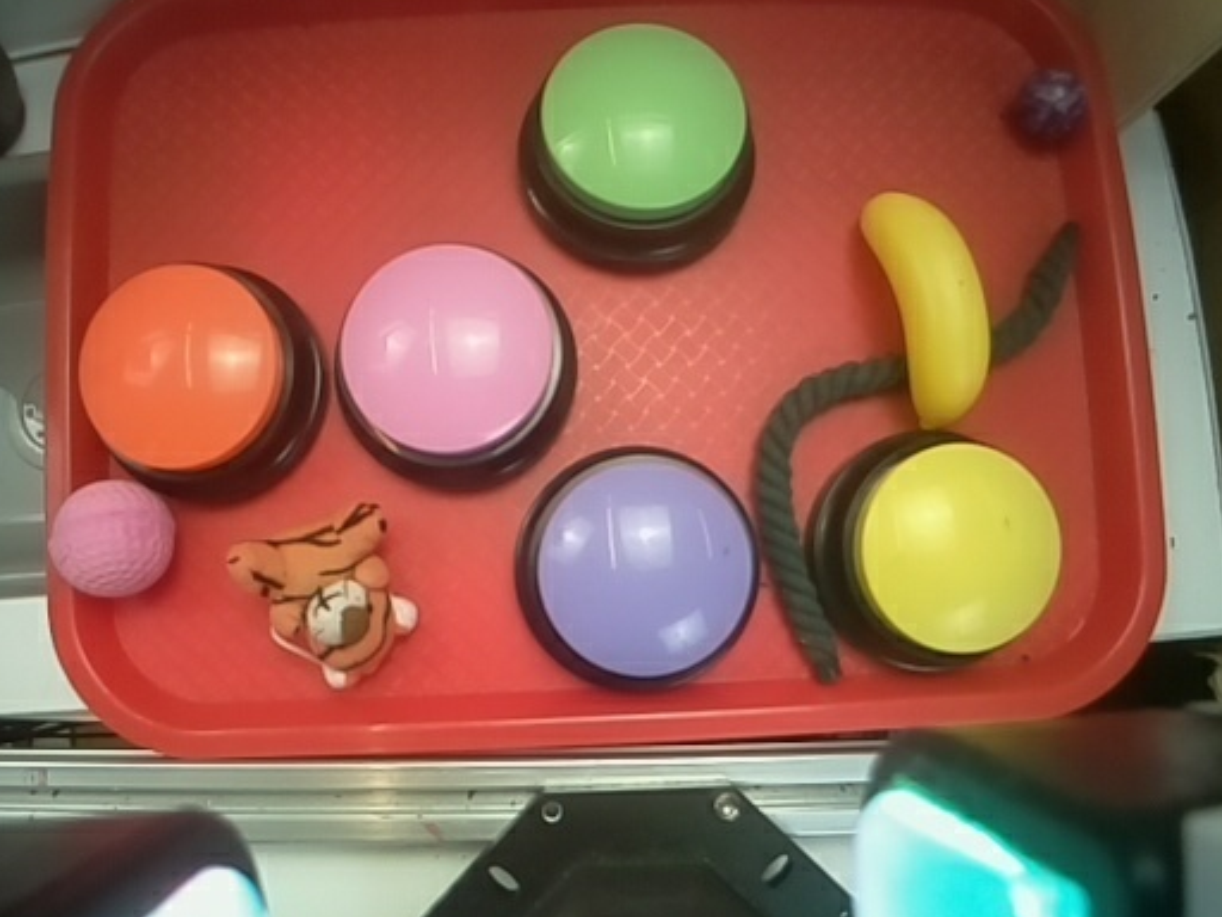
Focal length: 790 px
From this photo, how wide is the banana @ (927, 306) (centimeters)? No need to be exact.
approx. 3 centimeters
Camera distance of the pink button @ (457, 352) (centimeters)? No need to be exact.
approx. 26 centimeters
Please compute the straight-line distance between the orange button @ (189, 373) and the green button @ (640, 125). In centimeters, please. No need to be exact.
approx. 17 centimeters
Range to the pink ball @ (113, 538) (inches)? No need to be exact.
approx. 10 inches
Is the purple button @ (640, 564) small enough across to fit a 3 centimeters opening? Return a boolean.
false
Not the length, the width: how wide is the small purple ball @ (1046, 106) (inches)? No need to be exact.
approx. 1 inch
